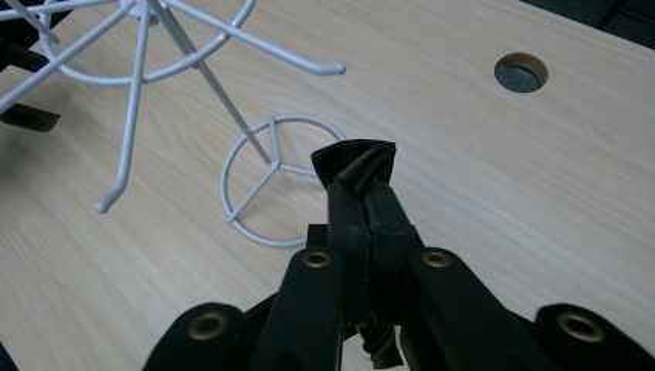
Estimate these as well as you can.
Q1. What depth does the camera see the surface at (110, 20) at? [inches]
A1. Approximately 5.6 inches.

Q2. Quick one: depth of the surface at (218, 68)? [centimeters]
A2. Approximately 39.9 centimeters.

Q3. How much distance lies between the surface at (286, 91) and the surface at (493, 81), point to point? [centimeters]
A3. Approximately 21.5 centimeters.

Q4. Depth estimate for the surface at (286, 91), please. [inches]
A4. Approximately 14.6 inches.

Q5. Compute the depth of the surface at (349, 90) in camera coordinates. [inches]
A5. Approximately 14.1 inches.

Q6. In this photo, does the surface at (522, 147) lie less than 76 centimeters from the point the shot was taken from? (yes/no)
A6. Yes.

